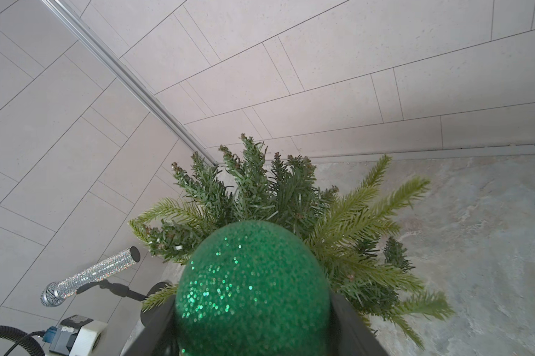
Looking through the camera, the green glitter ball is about 7 cm away.
